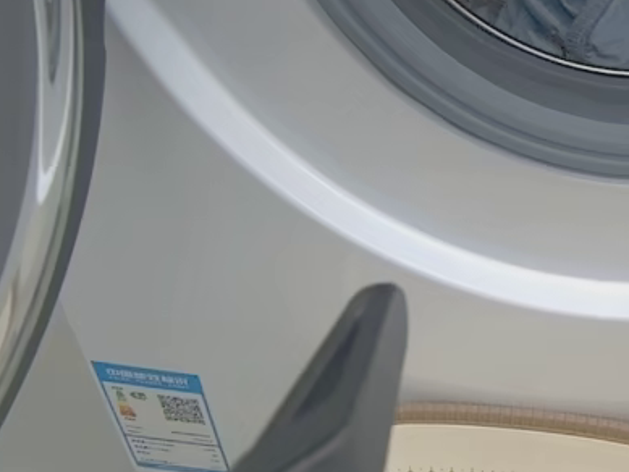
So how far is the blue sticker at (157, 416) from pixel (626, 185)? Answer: 31.2 cm
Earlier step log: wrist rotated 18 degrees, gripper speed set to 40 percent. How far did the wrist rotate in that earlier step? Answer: The wrist rotated 18 degrees.
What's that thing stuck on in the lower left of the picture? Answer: A blue and white label with a QR code
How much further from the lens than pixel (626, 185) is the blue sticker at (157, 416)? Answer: 18.1 cm
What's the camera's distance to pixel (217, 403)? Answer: 48.7 cm
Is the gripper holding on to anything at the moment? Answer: No, nothing
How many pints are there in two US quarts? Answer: 4 pints
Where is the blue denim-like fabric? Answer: The blue fabric is inside the drum of the washing machine.
